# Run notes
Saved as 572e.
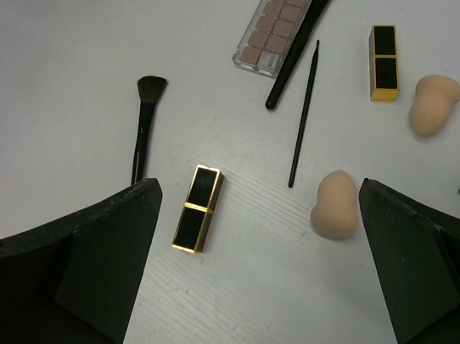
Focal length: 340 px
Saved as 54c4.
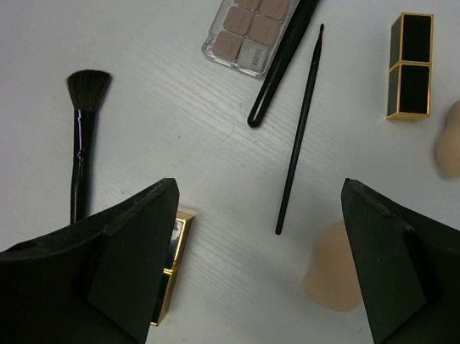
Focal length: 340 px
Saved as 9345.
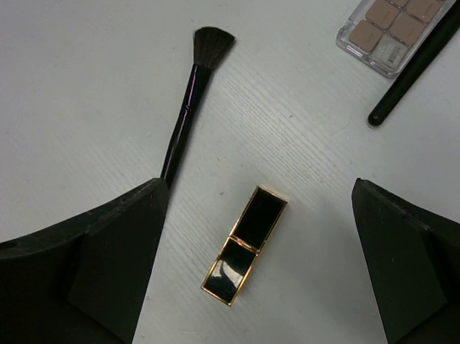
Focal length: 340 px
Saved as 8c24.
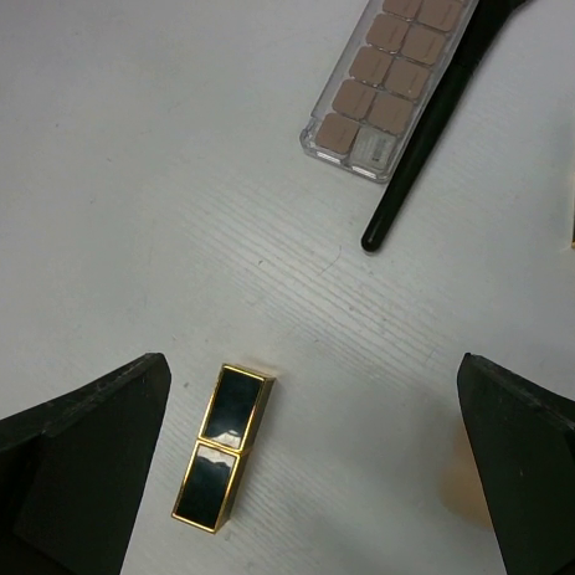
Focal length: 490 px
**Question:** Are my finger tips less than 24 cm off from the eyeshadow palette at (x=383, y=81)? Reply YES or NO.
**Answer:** YES

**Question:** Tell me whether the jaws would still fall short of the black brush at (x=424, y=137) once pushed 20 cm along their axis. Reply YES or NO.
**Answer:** NO

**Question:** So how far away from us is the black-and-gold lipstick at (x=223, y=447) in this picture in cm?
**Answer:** ~22.3 cm

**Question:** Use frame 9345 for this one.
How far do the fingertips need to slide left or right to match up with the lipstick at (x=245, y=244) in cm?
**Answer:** Left 0.8 cm

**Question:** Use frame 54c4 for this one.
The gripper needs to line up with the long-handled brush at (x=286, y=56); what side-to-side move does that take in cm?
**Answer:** Right 2.0 cm

